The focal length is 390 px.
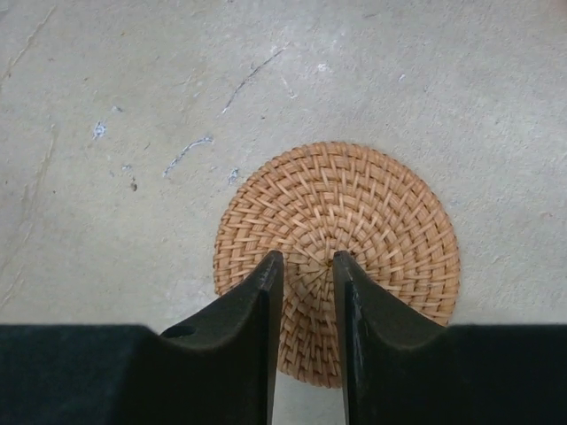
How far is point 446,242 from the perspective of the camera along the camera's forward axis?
146 millimetres

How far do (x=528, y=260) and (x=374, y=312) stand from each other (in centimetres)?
9.6

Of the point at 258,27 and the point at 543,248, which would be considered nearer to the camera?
the point at 543,248

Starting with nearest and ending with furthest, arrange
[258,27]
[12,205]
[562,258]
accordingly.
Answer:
[562,258] → [258,27] → [12,205]

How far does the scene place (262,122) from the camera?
6.61 inches

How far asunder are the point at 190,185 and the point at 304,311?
7.5 centimetres

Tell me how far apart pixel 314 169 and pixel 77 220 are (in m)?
0.117

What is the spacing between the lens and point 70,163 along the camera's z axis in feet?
0.625

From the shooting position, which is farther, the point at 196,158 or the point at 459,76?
the point at 196,158

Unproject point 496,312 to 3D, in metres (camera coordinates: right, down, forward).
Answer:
(0.083, 0.039, 0.143)

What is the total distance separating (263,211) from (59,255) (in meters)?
0.106

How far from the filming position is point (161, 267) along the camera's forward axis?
7.03 inches

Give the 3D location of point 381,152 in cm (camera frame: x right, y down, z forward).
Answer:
(4.0, -2.4, 15.5)

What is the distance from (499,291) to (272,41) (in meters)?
0.140

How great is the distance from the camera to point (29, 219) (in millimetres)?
196

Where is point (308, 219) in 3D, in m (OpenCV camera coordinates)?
(0.010, 0.003, 0.156)

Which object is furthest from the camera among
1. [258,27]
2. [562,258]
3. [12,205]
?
[12,205]

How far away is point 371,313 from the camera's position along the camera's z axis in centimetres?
8.1

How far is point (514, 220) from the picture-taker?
14.2 centimetres

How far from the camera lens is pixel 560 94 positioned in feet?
0.457

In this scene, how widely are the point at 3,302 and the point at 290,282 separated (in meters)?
0.149

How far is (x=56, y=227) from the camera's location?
0.192m

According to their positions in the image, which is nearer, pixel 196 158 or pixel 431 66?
pixel 431 66
